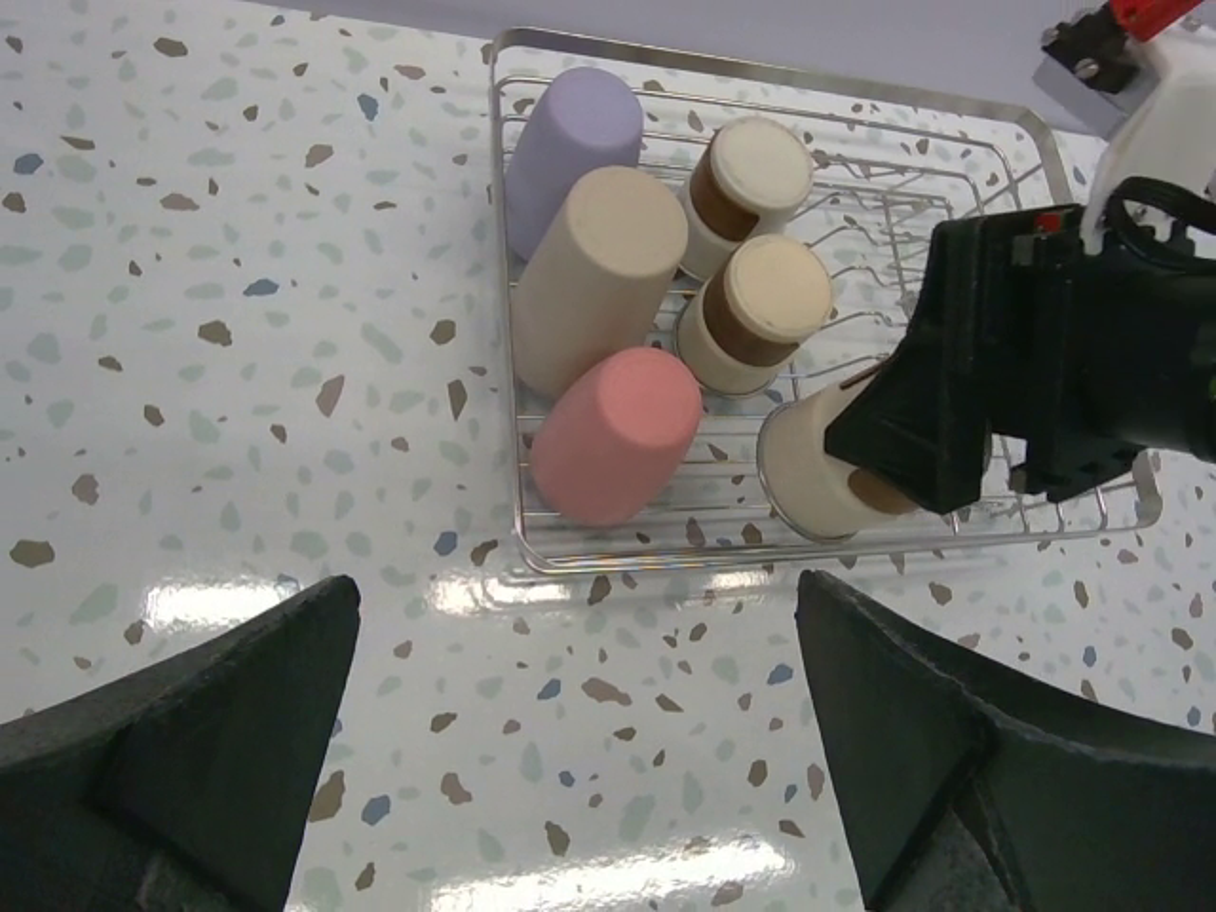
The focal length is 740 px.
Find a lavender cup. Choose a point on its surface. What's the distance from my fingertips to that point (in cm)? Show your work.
Where the fingertips would meet: pixel (579, 584), depth ~ 14.8 cm
Lavender cup: pixel (580, 143), depth ~ 37.9 cm
Forward = object depth - fingertip depth = 37.9 - 14.8 = 23.1 cm
Right of the fingertips ~ -1.2 cm
Down from the fingertips ~ -18.8 cm
Straight-line distance = sqrt(forward**2 + right**2 + down**2) = sqrt(23.1**2 + (-1.2)**2 + (-18.8)**2) = 29.8 cm
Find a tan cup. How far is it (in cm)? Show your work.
Position in the image: (599, 266)
Edge pixels: (536, 250), (652, 319)
Span in the image = sqrt((652 - 536)**2 + (319 - 250)**2) = 135 px
Real span ~ 6.7 cm
Distance from the camera = focal length * real span / span in the image = 740 * 6.7 / 135 = 36.7 cm
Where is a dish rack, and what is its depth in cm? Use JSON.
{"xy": [893, 209], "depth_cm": 61.3}
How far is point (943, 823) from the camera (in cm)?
8.6
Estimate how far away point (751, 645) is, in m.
0.470
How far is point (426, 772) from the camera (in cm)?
39.7
